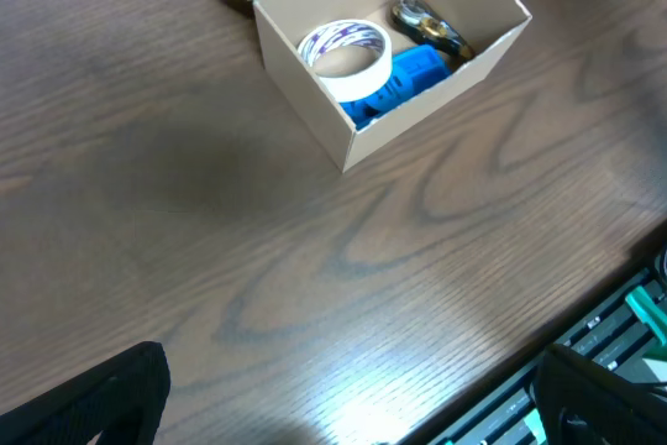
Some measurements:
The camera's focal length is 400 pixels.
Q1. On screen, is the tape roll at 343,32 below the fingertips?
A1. No.

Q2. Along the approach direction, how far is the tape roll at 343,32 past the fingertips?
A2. That'd be 0.379 m.

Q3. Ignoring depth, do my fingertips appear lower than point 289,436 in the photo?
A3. No.

